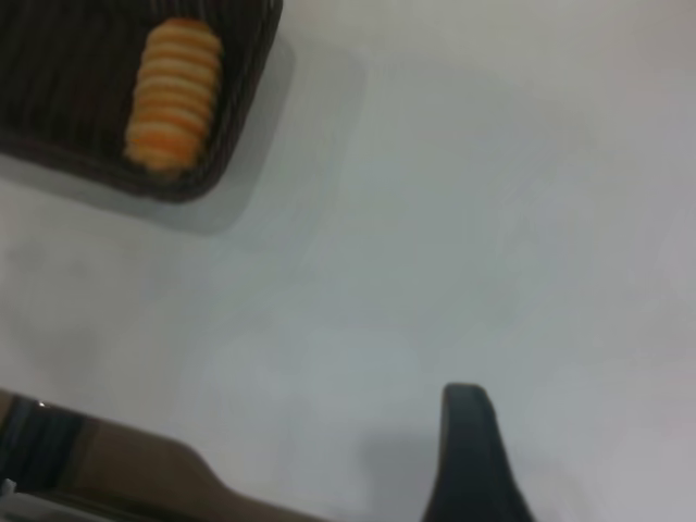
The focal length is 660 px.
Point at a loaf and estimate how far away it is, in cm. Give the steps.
Pixel: (174, 92)
Edges: (133, 90), (215, 107)
Apparent span = √((215 − 133)² + (107 − 90)²) = 84 px
True span ≈ 6.5 cm
Depth = focal length × true span ÷ apparent span = 660 × 6.5 ÷ 84 = 51.1 cm
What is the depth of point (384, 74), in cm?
59.3
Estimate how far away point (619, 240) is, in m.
0.559
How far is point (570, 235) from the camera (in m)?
0.559
